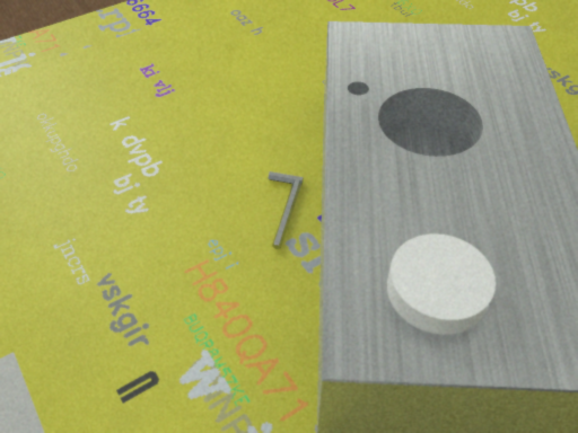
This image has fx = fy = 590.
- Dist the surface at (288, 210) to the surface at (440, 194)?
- around 3.1 in
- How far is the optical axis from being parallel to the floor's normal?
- around 40°
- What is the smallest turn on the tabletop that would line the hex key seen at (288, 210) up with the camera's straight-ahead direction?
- around 14°
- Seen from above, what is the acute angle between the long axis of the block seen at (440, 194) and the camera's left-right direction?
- around 87°
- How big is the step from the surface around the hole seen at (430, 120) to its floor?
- around 0.9 in
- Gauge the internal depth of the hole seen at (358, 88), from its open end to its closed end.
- around 0.2 in
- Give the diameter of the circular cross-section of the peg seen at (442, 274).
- around 1.2 in
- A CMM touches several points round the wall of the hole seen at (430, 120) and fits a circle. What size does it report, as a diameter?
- around 1.7 in
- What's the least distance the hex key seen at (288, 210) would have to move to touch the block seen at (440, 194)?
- around 0.4 in
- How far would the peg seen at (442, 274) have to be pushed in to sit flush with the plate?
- around 0.3 in
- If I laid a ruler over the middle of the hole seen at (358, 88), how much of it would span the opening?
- around 0.4 in
